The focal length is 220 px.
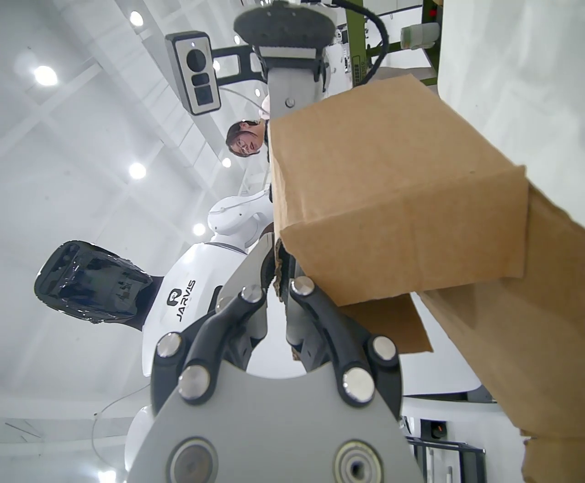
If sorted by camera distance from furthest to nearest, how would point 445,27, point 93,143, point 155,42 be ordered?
1. point 155,42
2. point 93,143
3. point 445,27

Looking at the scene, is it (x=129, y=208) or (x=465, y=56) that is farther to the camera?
(x=129, y=208)

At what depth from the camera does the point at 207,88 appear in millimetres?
207

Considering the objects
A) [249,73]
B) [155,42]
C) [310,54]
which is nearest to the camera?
[310,54]

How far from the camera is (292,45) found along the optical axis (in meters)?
0.14

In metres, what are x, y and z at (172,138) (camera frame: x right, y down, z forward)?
(-2.133, -1.772, 4.009)

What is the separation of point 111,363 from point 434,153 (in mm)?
4861

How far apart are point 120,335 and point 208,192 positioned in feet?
9.95

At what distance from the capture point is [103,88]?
3.30 meters

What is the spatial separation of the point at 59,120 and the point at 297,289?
15.039ft

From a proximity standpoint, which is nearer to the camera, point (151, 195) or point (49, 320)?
point (49, 320)

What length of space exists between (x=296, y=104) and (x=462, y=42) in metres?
0.36

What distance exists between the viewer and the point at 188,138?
431.3 centimetres

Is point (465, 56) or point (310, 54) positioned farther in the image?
point (465, 56)

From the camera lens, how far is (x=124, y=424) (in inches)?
128.10

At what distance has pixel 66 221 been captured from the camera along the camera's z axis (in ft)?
9.66

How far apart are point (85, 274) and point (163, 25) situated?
17.233ft

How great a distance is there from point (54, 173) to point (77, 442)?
3.88 metres

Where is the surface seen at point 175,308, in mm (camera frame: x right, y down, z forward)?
(-192, 131, 373)

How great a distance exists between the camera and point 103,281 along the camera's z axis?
458 millimetres

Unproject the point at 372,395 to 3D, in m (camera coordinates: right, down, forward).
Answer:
(0.022, 0.040, 0.051)

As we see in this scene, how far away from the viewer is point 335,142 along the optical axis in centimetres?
9.2

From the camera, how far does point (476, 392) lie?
356mm
